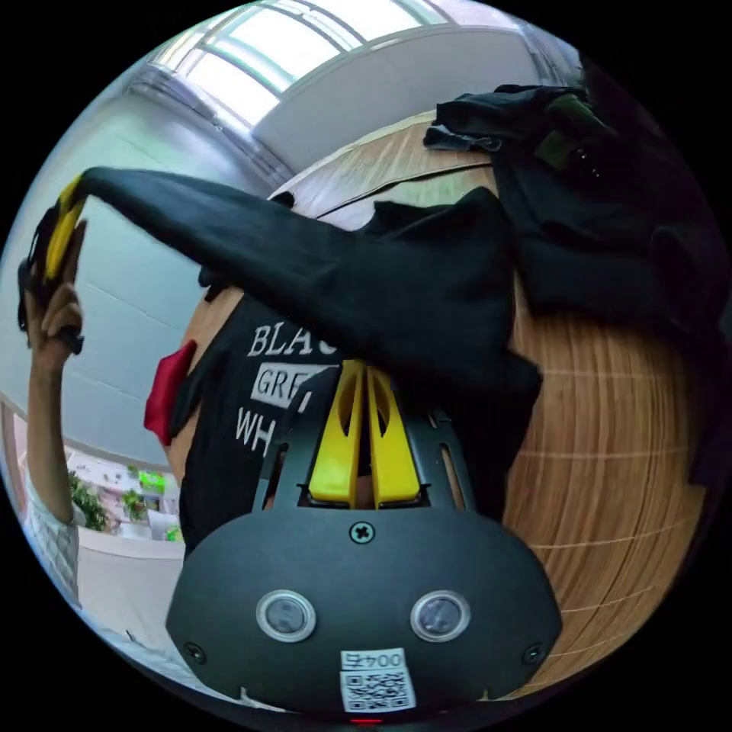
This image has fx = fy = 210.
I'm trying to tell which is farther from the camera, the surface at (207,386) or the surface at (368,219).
The surface at (207,386).

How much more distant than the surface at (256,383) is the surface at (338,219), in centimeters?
Roughly 6.3 centimetres.

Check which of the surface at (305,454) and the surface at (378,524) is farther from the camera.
The surface at (305,454).

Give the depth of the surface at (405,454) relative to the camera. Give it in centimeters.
Roughly 7.0 centimetres.

